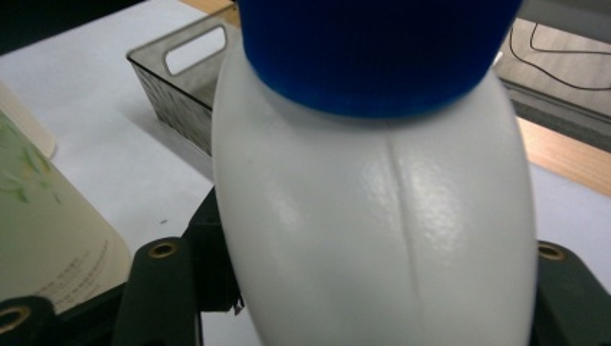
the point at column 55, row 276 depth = 176 millimetres
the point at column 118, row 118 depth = 348 millimetres
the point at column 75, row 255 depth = 184 millimetres
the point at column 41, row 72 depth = 399 millimetres
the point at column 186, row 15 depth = 500 millimetres
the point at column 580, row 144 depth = 359 millimetres
